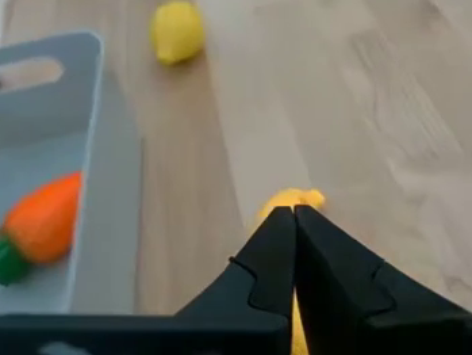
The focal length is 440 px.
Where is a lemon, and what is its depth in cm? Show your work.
Position in the image: (175, 25)
Edges: (167, 2), (185, 59)
Size in the image = √((185 - 167)² + (59 - 2)²) = 60 px
Actual size ≈ 4.5 cm
Depth = focal length · actual size / size in the image = 440 · 4.5 / 60 = 33.0 cm
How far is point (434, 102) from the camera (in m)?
0.287
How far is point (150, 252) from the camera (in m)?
0.255
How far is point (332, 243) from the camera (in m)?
0.081
